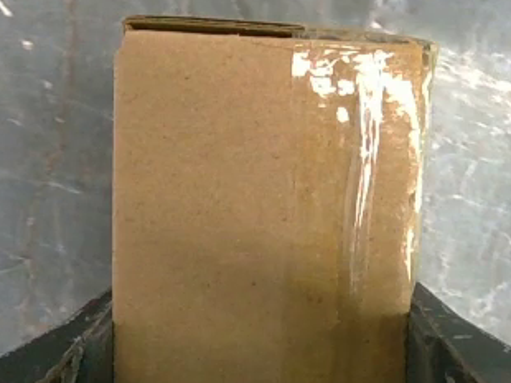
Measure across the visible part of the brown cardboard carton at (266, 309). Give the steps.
True span ≈ 4.9 cm
Endpoints: (114, 306), (406, 312)
Span in the image = √((406 − 114)² + (312 − 306)²) = 292 px
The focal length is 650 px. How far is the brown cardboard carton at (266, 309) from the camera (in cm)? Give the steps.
Depth = focal length × true span ÷ span in the image = 650 × 4.9 ÷ 292 = 10.9 cm
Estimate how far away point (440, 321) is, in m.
0.109
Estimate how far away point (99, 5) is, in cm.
18.7
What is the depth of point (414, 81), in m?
0.106
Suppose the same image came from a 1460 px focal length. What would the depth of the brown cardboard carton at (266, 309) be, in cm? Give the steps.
Depth = focal length × true span ÷ span in the image = 1460 × 4.9 ÷ 292 = 24.5 cm
